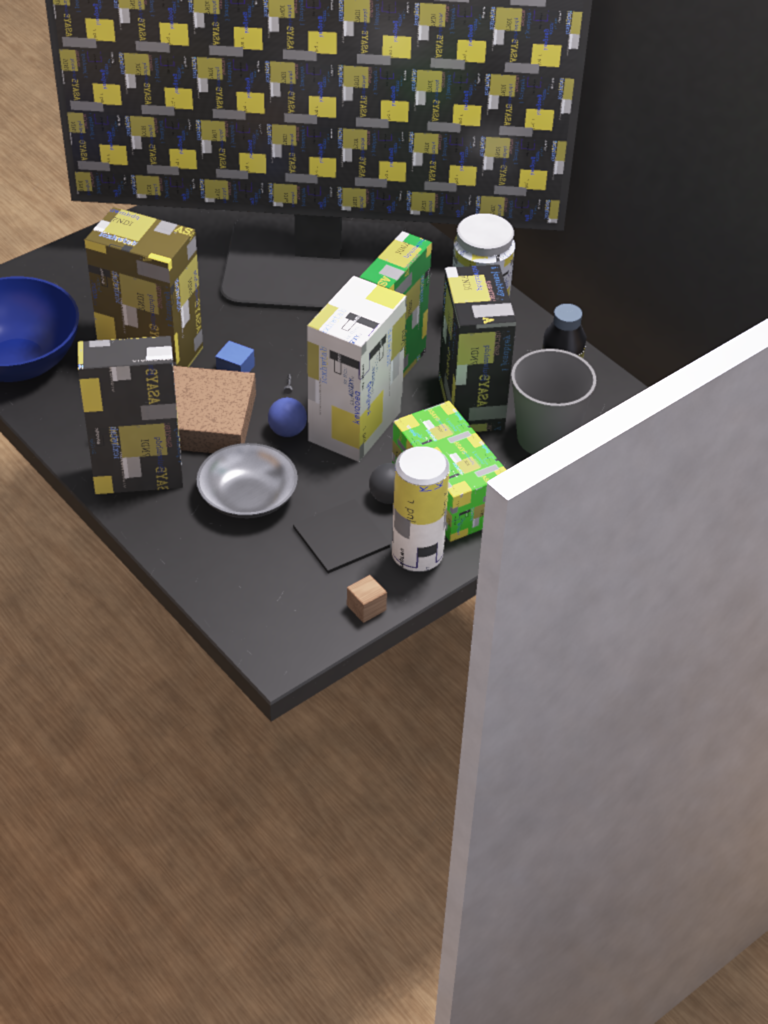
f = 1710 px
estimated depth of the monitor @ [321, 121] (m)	1.93
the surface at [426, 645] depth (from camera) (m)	2.48
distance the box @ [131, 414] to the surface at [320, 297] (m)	0.38
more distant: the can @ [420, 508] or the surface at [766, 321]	can @ [420, 508]
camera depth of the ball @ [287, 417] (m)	1.85
